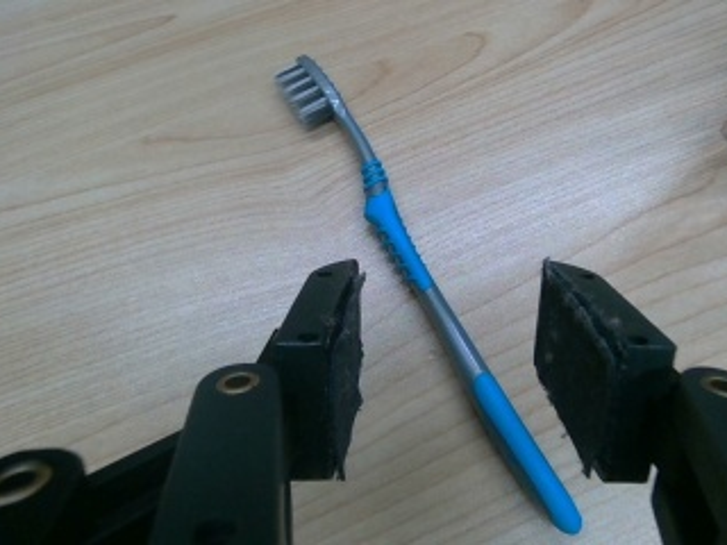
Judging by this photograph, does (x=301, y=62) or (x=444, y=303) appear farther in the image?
(x=301, y=62)

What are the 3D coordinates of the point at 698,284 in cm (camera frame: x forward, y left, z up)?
(15.6, -11.3, -0.4)

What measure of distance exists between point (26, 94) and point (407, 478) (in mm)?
206

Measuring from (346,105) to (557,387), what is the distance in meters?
0.140

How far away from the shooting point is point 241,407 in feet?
0.216

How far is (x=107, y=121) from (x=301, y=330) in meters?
0.163

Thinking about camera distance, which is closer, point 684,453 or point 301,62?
point 684,453

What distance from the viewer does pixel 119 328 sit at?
0.550 feet

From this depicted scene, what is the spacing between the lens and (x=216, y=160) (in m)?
0.188

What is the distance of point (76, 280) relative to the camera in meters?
0.175

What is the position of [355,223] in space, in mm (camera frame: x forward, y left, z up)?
(174, 2, 17)

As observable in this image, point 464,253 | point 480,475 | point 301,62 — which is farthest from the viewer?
point 301,62

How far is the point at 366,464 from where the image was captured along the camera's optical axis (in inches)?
5.77

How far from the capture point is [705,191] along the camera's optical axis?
16.8 centimetres

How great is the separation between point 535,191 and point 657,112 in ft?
0.202

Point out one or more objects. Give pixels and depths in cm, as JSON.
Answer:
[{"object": "toothbrush", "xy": [421, 278], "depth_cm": 15.4}]

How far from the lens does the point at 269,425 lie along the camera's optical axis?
0.062m

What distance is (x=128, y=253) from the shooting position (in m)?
0.177
